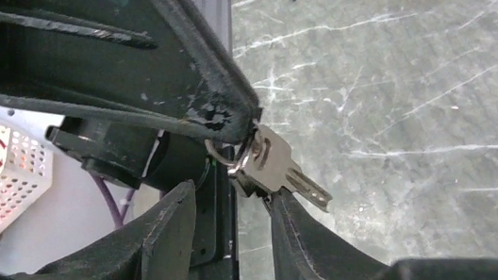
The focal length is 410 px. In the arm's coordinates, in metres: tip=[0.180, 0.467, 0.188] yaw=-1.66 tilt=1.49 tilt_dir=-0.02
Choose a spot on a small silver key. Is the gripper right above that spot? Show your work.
Small silver key: at (265, 171)
Going straight down, the gripper lands at: (231, 192)
Gap right in the picture ~ 0.023 m
Gap up in the picture ~ -0.003 m
Picture right, in the arm's axes = (cos(yaw), sin(yaw)) = (cos(-1.66), sin(-1.66)) = (-0.089, -0.996)
Picture up, in the arm's axes = (-sin(yaw), cos(yaw)) = (0.996, -0.089)
Move = gap right * picture right + gap up * picture up = 0.023 * (-0.089, -0.996) + (-0.003) * (0.996, -0.089) = (-0.005, -0.023) m
Target = tip + move = (0.180, 0.467) + (-0.005, -0.023) = (0.175, 0.444) m
Length of the move = sqrt((-0.005)**2 + (-0.023)**2) = 0.024 m
Lined up (within 0.02 m)? 0.024 >= 0.02, so no
